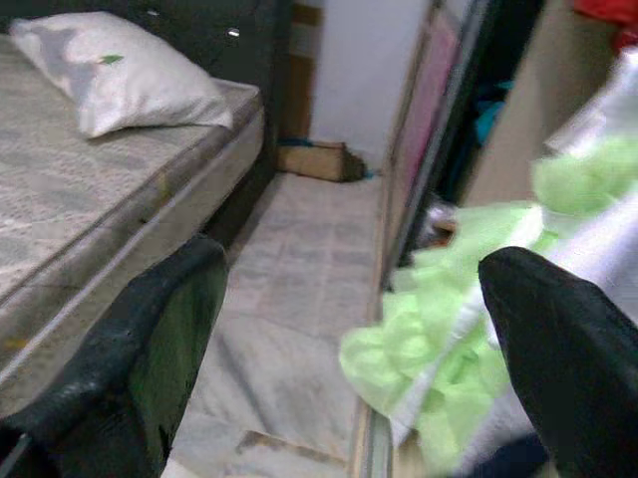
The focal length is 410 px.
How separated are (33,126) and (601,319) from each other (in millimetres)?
1100

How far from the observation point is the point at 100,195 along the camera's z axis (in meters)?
0.713

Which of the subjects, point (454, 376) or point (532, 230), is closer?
point (532, 230)

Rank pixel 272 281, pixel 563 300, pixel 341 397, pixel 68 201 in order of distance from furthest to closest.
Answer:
1. pixel 272 281
2. pixel 341 397
3. pixel 68 201
4. pixel 563 300

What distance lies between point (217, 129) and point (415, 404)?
78.8cm

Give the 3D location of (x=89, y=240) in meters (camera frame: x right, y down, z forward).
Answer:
(-0.362, 0.006, 0.630)

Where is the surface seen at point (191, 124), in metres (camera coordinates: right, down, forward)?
(-0.322, -0.280, 1.011)

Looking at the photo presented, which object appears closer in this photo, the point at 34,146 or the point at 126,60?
the point at 34,146

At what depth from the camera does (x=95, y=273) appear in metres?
0.633

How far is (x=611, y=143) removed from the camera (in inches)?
17.39

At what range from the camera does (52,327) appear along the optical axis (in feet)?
1.817

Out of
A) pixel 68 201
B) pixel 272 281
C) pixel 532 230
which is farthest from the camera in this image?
pixel 272 281

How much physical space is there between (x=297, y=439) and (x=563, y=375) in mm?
864

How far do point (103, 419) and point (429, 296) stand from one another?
603 millimetres

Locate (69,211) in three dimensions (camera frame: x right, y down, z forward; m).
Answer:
(-0.415, -0.041, 0.665)

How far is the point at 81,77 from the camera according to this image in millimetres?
915

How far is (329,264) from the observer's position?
4.202 feet

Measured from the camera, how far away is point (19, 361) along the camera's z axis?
509 millimetres

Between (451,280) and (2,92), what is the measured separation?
3.842 feet

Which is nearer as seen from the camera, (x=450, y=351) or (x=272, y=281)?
(x=450, y=351)

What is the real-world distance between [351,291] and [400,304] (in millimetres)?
535

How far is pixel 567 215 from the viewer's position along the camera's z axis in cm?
49.4

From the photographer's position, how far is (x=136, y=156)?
845 mm
